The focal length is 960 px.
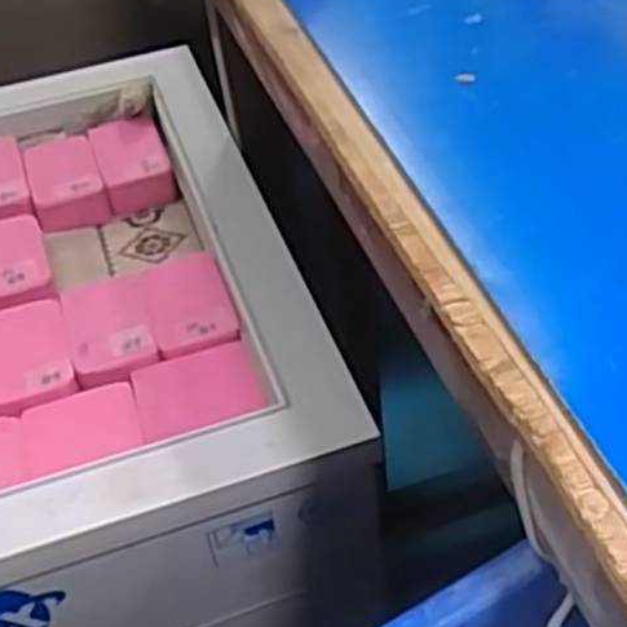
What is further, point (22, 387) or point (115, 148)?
point (115, 148)

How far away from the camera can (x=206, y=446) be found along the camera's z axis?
450 mm

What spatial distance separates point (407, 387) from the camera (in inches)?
52.78

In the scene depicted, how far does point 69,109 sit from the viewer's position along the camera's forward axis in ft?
2.274

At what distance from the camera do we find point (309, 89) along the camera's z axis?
1.229 ft

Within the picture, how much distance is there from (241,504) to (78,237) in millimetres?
267

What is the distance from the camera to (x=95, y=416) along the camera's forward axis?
0.508 meters

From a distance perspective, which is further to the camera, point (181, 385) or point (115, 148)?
point (115, 148)

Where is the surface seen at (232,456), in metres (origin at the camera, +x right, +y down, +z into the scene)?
(-0.037, 0.066, 0.440)

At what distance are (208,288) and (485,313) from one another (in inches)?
11.50

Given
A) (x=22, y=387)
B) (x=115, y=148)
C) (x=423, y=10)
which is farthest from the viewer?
(x=115, y=148)

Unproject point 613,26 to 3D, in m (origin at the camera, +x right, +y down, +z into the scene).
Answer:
(0.121, -0.116, 0.388)

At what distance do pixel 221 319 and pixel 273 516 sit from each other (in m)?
0.123

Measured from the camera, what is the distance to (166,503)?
426mm

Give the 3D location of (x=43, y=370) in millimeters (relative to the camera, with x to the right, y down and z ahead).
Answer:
(-142, 30, 512)

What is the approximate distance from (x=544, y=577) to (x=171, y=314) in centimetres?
30.7

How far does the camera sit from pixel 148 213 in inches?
25.61

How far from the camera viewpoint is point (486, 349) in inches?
10.52

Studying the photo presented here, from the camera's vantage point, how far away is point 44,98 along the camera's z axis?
70.0 cm

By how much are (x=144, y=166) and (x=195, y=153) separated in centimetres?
3.5

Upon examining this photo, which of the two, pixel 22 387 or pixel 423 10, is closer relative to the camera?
pixel 423 10

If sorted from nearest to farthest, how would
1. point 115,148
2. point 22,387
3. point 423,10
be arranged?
point 423,10
point 22,387
point 115,148

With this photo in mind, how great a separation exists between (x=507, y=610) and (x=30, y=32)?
2.290 ft
